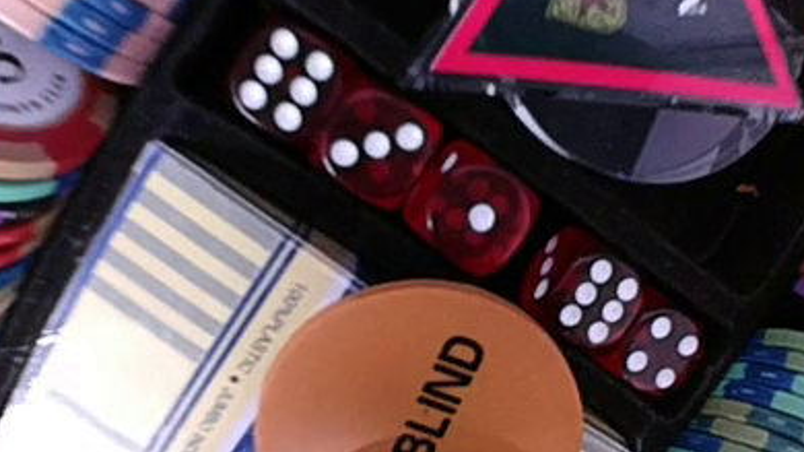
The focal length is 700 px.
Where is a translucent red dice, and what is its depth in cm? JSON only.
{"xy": [466, 205], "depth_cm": 10.4}
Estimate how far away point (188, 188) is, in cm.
9.3
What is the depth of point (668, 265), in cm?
11.2
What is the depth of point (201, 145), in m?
0.096
